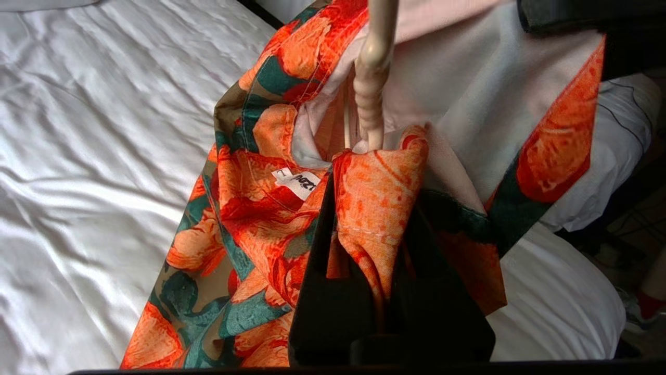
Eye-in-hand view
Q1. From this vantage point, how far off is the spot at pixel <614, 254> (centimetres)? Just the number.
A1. 141.4

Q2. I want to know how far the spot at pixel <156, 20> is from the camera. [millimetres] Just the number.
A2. 675

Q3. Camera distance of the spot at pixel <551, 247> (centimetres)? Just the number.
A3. 49.3

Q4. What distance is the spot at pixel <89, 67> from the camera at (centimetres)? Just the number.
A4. 52.3

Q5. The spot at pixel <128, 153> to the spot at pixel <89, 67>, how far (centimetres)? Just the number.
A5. 21.4

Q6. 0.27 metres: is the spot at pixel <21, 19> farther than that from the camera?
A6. yep

